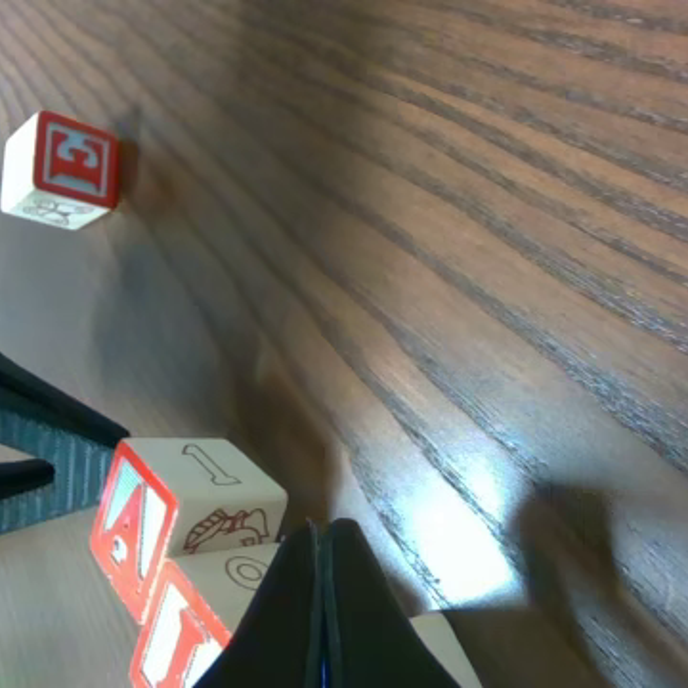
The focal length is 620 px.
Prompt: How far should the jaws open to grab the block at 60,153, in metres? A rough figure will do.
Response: Just about 0.04 metres.

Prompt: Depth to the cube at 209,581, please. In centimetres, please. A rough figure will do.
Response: About 12 centimetres.

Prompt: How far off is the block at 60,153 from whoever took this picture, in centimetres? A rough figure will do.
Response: Somewhere near 22 centimetres.

